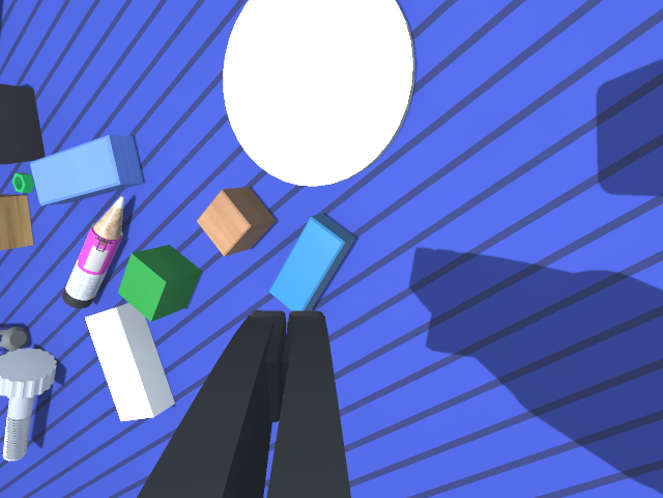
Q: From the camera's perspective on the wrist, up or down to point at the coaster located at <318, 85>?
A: up
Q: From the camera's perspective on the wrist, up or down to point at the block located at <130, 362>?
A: down
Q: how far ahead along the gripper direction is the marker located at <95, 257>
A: ~15.4 cm
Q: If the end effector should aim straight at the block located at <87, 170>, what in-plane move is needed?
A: left 13.1 cm, up 0.6 cm
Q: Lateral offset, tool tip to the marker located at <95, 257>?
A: left 13.4 cm
